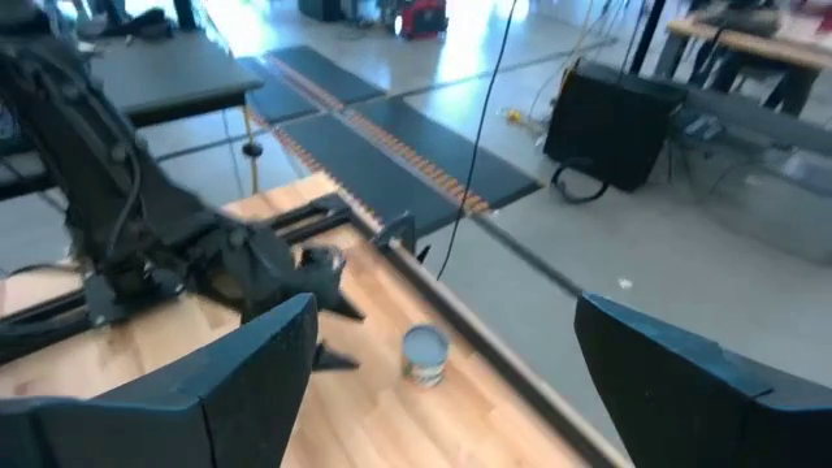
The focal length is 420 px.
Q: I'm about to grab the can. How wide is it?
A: 0.060 metres
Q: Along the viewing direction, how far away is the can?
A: 0.543 metres
